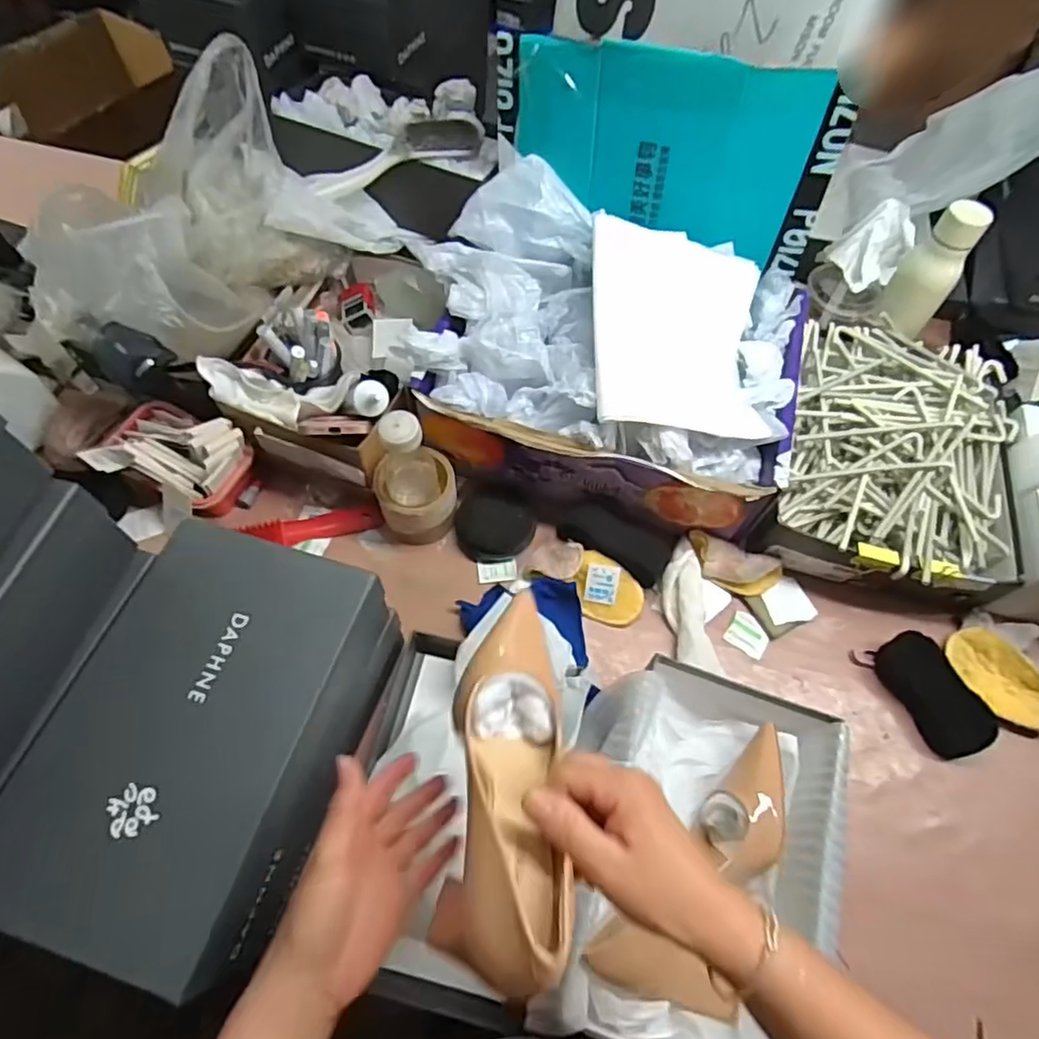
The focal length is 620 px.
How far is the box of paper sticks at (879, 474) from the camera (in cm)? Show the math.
Endpoints: (893, 334), (895, 580)
True size ≈ 29.0 cm
Size in pixels = √((895 − 893)² + (580 − 334)²) = 246 px
Distance = focal length × true size ÷ size in pixels = 620 × 29.0 ÷ 246 = 73.1 cm
